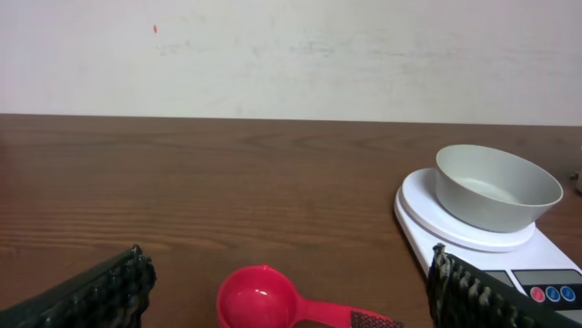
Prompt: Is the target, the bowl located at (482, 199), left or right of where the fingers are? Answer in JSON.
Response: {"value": "right"}

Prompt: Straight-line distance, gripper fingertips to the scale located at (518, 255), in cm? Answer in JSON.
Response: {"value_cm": 30.9}

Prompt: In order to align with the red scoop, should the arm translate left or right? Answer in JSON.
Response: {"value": "left"}

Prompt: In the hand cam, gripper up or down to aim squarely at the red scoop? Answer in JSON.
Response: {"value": "down"}

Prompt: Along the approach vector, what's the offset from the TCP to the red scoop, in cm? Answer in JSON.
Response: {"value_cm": 10.4}

